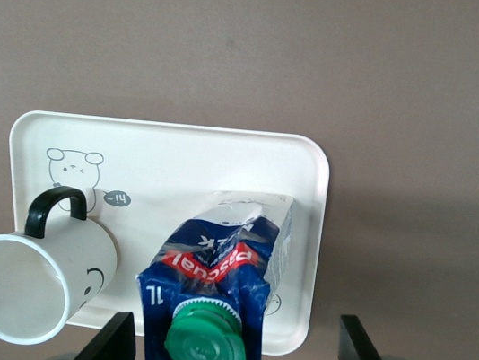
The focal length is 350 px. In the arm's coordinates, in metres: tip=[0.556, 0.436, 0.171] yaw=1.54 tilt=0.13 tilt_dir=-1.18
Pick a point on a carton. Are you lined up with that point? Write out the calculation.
Carton: pixel (221, 259)
Going straight down, the gripper lands at: (240, 323)
Error right in the picture ≈ -0.015 m
Error up in the picture ≈ 0.023 m
Picture right, in the arm's axes = (cos(yaw), sin(yaw)) = (cos(1.54), sin(1.54)) = (0.031, 1.000)
Picture up, in the arm's axes = (-sin(yaw), cos(yaw)) = (-1.000, 0.031)
Move = error right * picture right + error up * picture up = -0.015 * (0.031, 1.000) + 0.023 * (-1.000, 0.031) = (-0.023, -0.014) m
Goal = tip + move = (0.556, 0.436) + (-0.023, -0.014) = (0.533, 0.422) m
Distance to move = sqrt((-0.023)^2 + (-0.014)^2) = 0.027 m
Lined up (within 0.02 m)? 0.027 >= 0.02, so no
